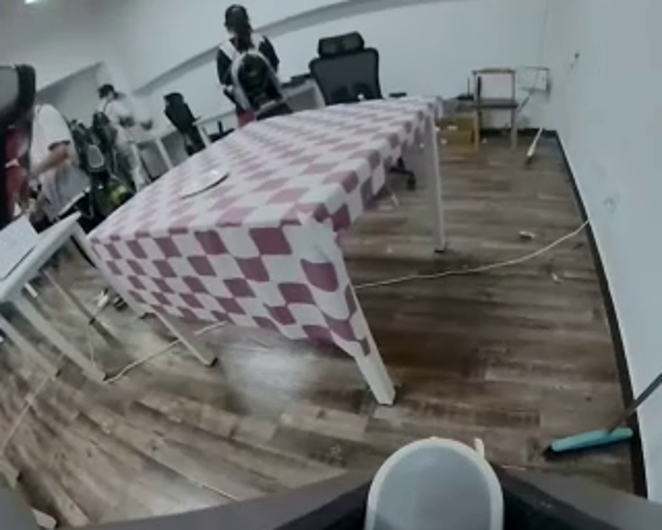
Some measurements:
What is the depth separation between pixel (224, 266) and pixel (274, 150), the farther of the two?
Around 25.8 centimeters.

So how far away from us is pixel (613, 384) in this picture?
Around 69.7 centimeters.

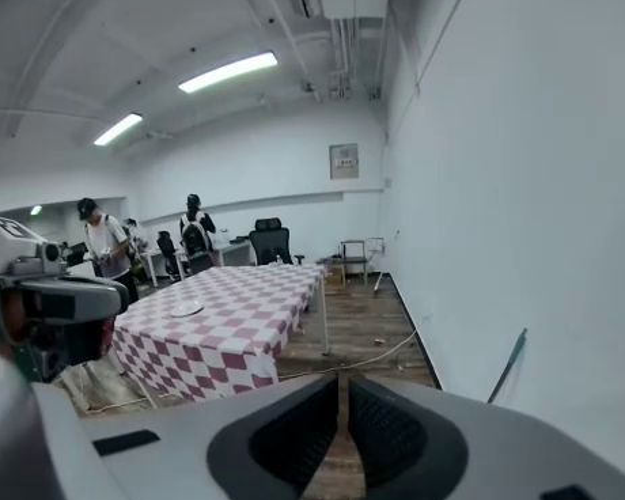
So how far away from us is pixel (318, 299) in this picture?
Around 147.7 centimeters.

